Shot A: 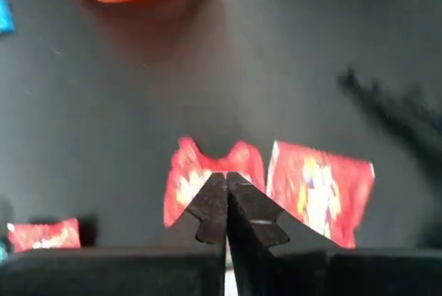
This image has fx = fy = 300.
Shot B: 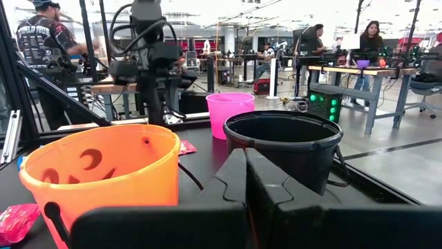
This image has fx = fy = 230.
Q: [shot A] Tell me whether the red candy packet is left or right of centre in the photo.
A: left
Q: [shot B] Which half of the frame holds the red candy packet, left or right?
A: left
